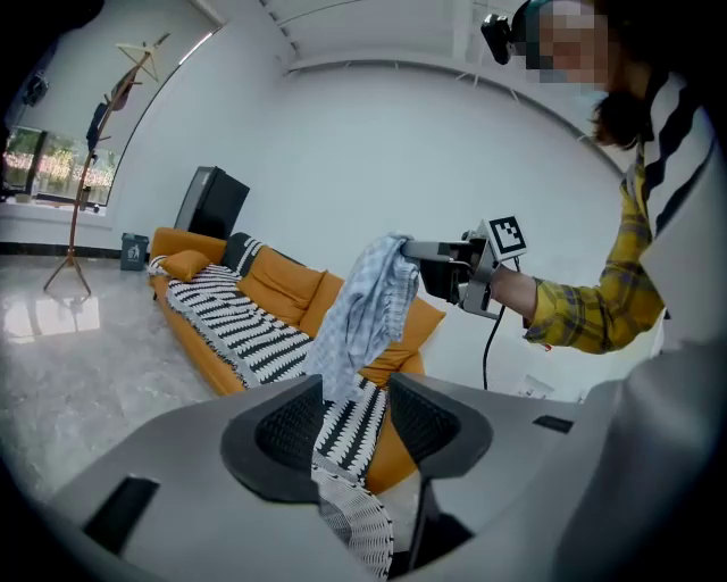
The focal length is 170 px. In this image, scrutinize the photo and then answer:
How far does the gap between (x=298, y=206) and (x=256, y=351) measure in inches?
40.14

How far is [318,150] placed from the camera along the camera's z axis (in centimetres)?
108.6

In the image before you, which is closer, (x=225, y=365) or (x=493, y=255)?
(x=493, y=255)

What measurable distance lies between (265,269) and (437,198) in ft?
3.609

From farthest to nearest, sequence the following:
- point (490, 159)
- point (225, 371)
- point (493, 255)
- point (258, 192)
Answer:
point (258, 192), point (490, 159), point (225, 371), point (493, 255)

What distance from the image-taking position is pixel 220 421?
0.047 meters

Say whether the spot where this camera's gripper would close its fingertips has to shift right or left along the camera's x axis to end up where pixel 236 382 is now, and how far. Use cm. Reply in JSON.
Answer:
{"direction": "left", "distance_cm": 36.9}

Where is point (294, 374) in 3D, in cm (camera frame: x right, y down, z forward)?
(-22.0, 28.9, 54.4)

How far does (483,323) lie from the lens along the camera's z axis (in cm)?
80.6

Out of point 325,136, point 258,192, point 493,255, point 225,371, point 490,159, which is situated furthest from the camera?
point 258,192

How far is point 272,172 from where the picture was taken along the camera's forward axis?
47.30 inches

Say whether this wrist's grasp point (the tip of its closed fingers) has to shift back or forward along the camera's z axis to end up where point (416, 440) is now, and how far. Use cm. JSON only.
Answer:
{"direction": "back", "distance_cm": 3.8}

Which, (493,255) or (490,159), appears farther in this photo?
(490,159)

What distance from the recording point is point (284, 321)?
32.31 inches

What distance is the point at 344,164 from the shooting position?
1031 mm

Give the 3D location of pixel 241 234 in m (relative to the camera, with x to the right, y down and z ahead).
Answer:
(-0.959, -0.470, 1.217)

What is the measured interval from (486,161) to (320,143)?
1194 millimetres

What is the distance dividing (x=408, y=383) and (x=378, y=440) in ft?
1.668

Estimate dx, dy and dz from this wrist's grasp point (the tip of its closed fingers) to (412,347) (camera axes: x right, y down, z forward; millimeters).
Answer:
(244, 202, 637)

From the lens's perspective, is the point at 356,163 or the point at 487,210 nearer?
the point at 487,210

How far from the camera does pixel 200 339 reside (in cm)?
46.7

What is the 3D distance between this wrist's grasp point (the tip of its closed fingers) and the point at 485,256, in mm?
215

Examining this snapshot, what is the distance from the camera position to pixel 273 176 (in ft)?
3.927

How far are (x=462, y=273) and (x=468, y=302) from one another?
0.047 metres

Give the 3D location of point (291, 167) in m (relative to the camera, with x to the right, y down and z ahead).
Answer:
(-0.534, -0.996, 1.150)

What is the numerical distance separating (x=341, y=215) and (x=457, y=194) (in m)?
0.719

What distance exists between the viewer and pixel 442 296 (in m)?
0.289
